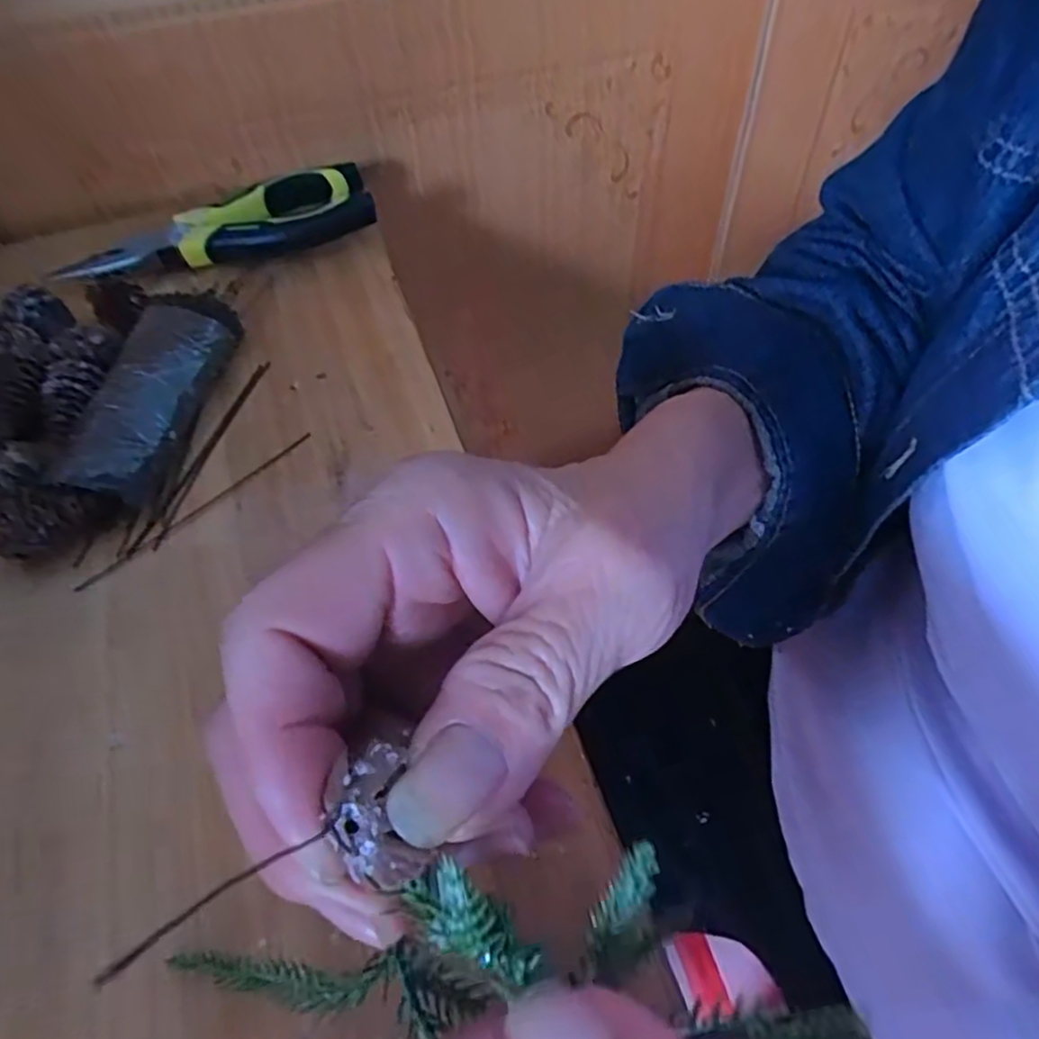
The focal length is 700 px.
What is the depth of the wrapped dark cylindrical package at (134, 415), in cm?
28.5
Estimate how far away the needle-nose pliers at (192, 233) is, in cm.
35.4
